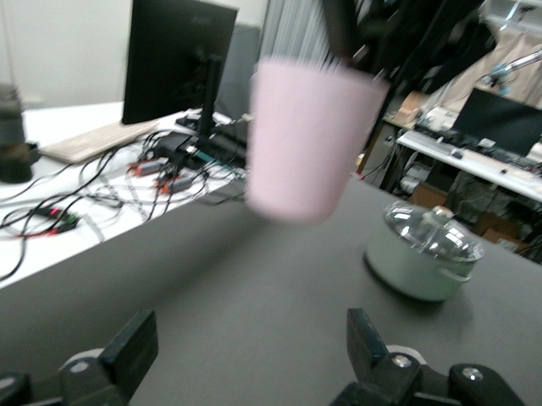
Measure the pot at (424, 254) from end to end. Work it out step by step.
True span ≈ 22.2 cm
Edges: (401, 291), (447, 209)
Span in the image = √((447 - 401)² + (291 - 209)²) = 94 px
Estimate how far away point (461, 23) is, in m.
0.272
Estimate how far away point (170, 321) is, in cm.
55.2
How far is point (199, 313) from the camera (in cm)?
58.3
